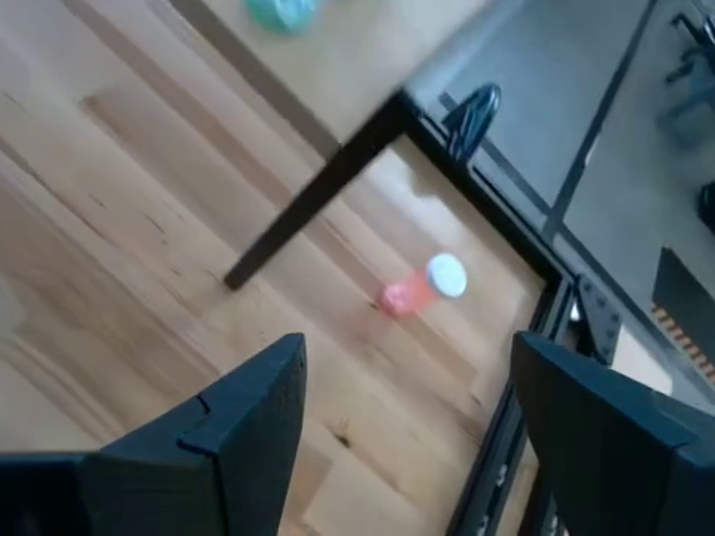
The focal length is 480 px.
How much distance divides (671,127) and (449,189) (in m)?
3.286

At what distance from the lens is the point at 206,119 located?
0.314 m

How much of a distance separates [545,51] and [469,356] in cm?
249.6

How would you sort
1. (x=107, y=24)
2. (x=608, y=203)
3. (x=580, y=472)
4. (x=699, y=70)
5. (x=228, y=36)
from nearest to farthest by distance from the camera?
(x=580, y=472)
(x=107, y=24)
(x=228, y=36)
(x=608, y=203)
(x=699, y=70)

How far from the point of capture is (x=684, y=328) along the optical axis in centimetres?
224.2

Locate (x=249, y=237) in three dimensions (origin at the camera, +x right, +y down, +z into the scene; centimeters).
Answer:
(-6.7, -1.9, 30.3)

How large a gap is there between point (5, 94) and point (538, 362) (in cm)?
29.5

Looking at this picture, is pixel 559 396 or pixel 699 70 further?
pixel 699 70

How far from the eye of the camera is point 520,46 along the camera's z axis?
227.7 cm

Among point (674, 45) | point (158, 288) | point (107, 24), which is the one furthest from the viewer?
point (674, 45)

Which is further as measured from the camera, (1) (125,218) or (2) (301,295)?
(2) (301,295)

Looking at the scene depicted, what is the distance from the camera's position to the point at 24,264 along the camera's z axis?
0.236 metres

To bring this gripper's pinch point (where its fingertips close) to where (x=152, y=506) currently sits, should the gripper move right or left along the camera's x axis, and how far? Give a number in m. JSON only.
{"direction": "left", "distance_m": 0.033}

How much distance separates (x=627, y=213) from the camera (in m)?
2.311

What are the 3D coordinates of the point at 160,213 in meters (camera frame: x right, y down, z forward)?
(-0.112, -0.031, 0.279)

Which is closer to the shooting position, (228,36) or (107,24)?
(107,24)

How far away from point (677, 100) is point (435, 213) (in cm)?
360.7

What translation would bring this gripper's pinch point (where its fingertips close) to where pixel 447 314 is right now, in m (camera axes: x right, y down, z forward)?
(0.055, 0.017, 0.259)

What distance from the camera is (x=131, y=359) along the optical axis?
0.247 metres

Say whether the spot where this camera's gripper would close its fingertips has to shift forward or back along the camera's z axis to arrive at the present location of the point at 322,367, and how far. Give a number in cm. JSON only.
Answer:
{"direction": "forward", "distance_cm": 19.2}

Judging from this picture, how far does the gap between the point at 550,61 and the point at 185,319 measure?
8.550 feet

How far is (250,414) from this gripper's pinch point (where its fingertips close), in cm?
4.9

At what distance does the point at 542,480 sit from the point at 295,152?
295 millimetres

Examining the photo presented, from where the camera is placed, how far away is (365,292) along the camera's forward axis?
0.335 m

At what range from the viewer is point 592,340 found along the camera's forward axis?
408mm

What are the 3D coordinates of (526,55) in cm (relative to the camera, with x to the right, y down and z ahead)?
(80.9, -101.6, 228.0)

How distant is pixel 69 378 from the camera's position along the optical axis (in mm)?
230
